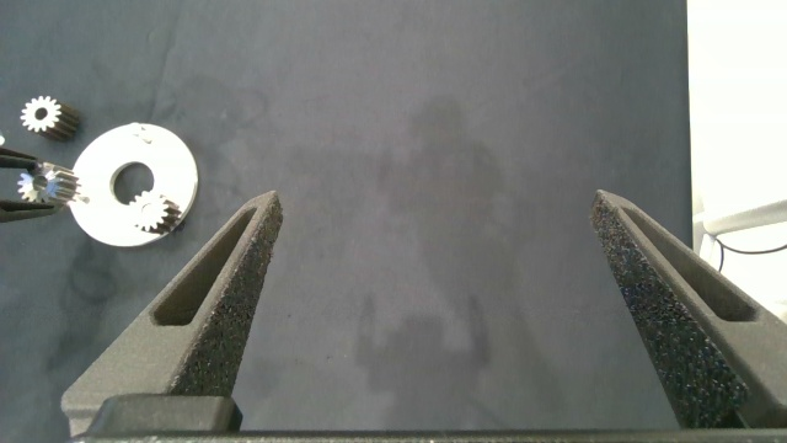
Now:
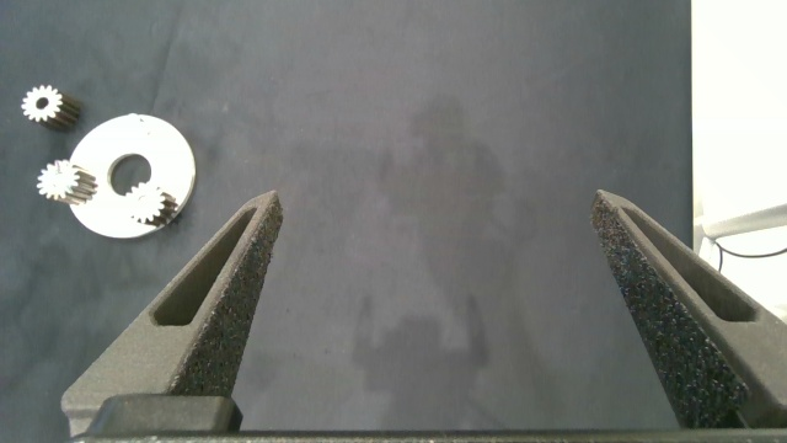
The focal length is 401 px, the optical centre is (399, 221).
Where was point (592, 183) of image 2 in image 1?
[591, 184]
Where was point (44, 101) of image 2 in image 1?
[43, 112]
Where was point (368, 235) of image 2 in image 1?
[368, 239]
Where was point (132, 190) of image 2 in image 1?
[135, 198]
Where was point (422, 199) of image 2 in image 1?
[421, 203]
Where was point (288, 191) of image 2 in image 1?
[287, 196]
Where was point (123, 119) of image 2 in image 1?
[125, 128]
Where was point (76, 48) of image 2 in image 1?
[75, 58]
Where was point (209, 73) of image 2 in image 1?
[207, 80]
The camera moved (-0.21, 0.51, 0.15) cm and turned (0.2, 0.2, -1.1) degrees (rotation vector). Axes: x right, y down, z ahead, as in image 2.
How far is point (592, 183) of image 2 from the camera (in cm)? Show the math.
Match in image 1: (591, 184)
Lens distortion: small
With the camera's turn undone = (591, 184) rotated by (-0.2, -0.2, 1.1) degrees = (590, 189)
Parallax in y = 189 - 183 = 6 px, too small to triangulate
Estimated depth ~ 43.1 cm
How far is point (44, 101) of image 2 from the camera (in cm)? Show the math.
Match in image 1: (43, 112)
Lens distortion: small
With the camera's turn undone = (43, 112) rotated by (-0.2, -0.2, 1.1) degrees = (43, 106)
Parallax in y = 106 - 101 = 5 px, too small to triangulate
Estimated depth ~ 43.8 cm
